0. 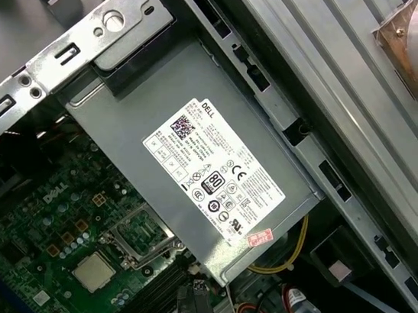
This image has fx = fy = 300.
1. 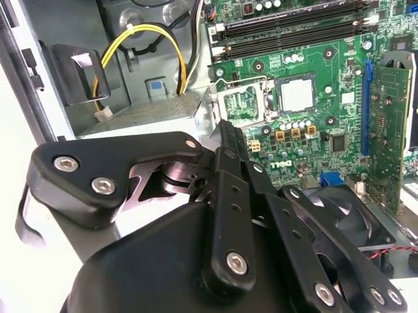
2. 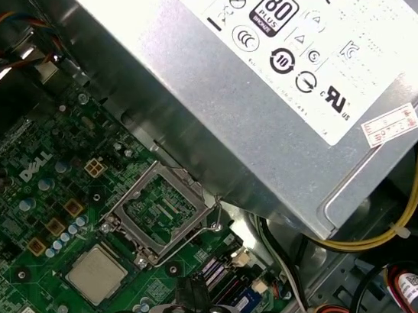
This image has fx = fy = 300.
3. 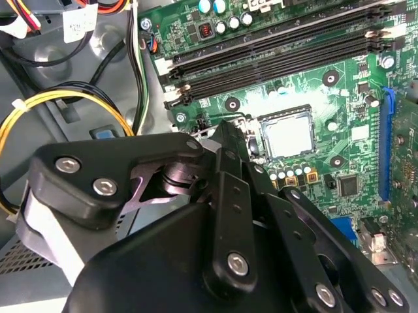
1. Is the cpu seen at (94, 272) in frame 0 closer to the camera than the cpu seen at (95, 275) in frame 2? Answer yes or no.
No.
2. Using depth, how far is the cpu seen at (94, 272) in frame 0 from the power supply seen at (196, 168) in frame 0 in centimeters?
19.0
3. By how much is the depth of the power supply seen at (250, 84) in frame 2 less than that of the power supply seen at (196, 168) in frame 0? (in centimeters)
8.8
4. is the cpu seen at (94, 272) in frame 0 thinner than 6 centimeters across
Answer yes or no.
Yes.
